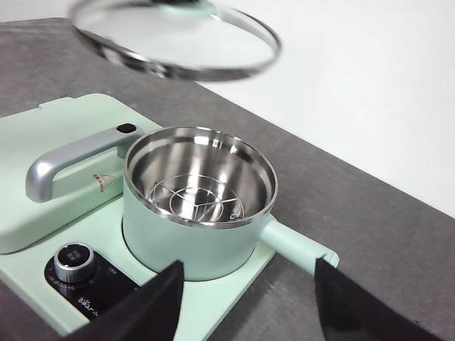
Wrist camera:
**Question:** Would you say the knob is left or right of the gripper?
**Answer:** left

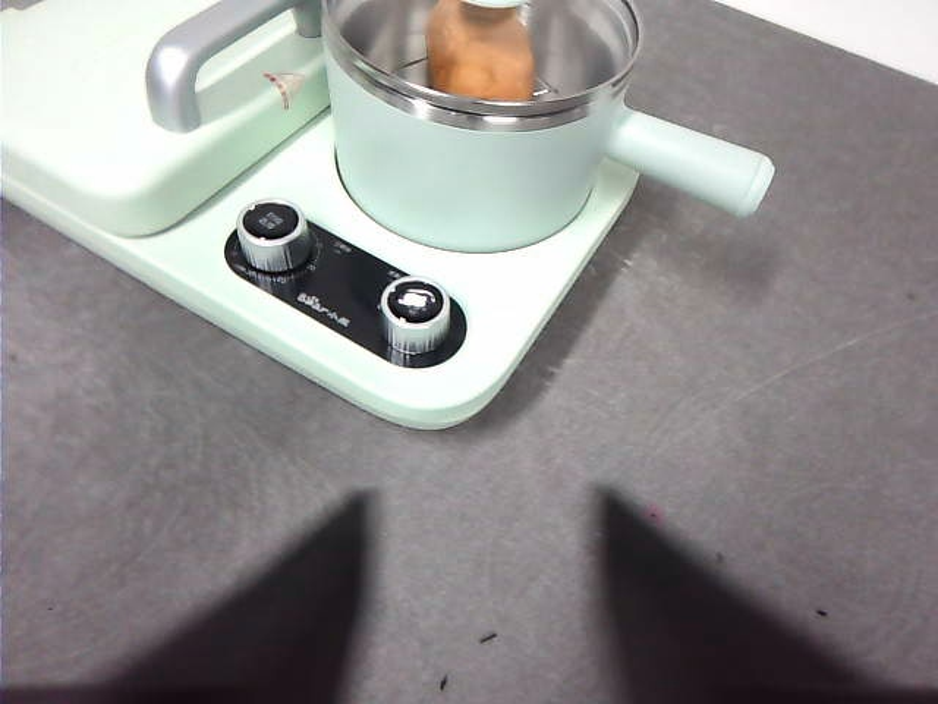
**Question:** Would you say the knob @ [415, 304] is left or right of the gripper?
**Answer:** left

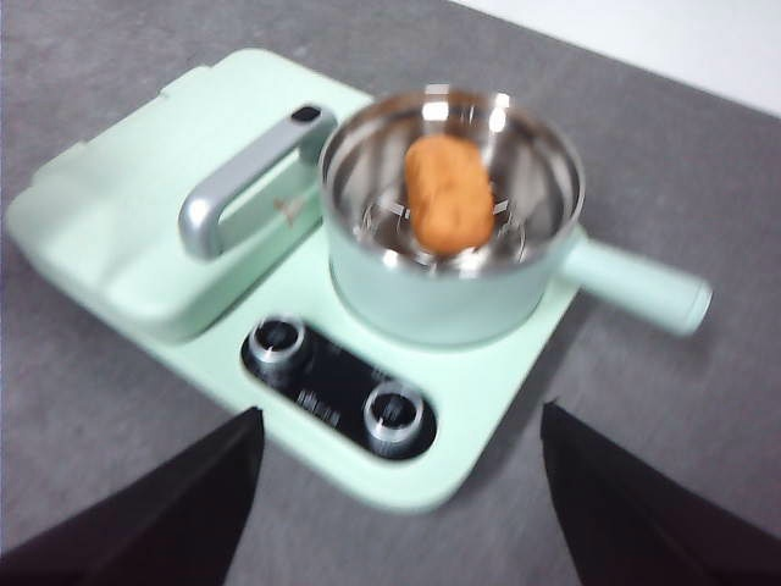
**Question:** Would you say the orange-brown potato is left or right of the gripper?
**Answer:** right

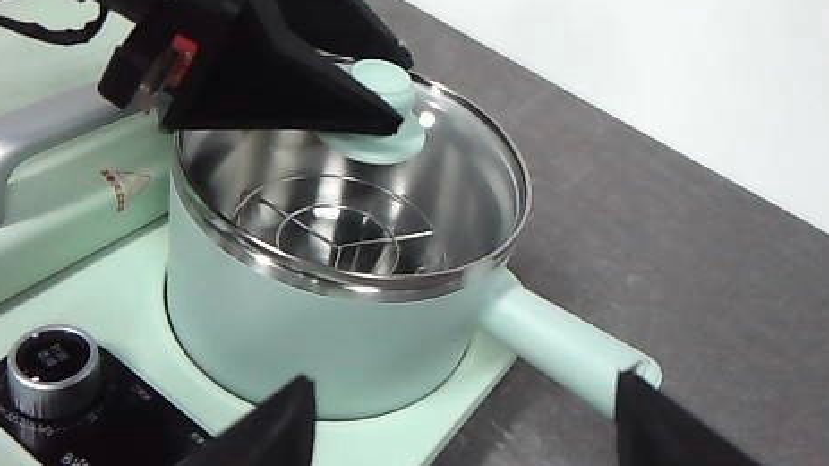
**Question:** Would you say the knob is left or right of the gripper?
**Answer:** left

